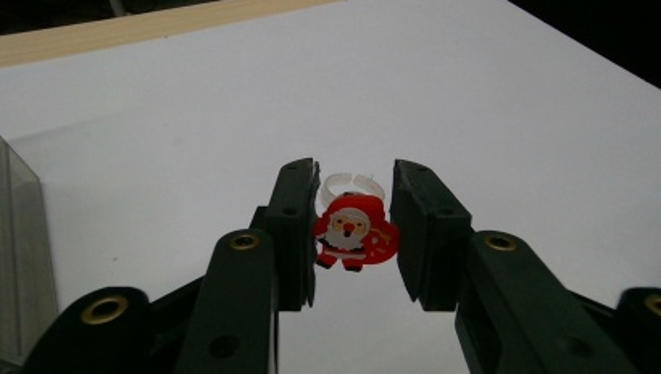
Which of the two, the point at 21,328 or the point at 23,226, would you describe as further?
the point at 23,226

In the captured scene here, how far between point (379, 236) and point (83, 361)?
0.200 ft

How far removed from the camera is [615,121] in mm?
300

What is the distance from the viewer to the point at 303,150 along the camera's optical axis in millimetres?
251

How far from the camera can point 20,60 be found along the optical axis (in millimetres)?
311

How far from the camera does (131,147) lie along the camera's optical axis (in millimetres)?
241

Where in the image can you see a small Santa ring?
(353, 229)

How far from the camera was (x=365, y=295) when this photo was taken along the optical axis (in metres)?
0.188

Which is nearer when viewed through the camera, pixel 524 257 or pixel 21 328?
pixel 524 257

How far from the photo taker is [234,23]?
35.5 cm

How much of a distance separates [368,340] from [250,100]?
19.9 centimetres

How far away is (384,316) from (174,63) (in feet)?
0.886

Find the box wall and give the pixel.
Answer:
(13, 252)

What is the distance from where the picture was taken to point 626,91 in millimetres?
331

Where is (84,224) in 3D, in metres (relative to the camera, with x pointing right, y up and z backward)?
(-0.143, -0.022, -0.202)

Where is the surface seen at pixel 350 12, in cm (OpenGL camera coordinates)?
(2.2, 19.4, -38.7)

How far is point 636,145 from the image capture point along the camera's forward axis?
0.925 ft

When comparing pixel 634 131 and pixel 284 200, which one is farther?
pixel 634 131

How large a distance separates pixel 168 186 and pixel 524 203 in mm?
236
